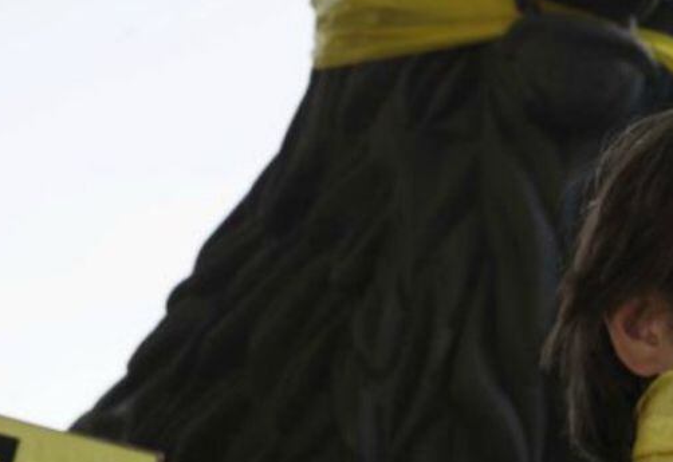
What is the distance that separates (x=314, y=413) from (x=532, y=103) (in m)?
0.77

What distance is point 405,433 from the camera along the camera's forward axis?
407 cm

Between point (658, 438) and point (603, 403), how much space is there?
16 centimetres

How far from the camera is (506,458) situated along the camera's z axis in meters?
3.97

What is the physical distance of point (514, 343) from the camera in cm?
413

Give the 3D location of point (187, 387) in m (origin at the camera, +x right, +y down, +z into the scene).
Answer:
(-0.32, 0.33, 4.50)

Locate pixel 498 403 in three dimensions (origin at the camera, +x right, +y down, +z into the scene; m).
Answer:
(0.31, 0.33, 4.04)

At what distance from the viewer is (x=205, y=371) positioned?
4483 mm

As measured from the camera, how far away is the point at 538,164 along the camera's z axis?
4.30 meters

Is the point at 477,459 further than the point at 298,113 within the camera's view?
No

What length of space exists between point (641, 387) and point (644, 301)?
9 cm

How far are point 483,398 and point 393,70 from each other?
2.77 ft

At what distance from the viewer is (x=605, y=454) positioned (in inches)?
79.1

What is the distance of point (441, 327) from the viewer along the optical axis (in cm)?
416

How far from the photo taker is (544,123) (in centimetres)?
429

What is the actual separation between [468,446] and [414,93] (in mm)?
852

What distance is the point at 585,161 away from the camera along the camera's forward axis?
4276mm

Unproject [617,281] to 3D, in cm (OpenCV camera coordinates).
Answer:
(26, 5, 195)

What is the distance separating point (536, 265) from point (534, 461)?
1.31ft
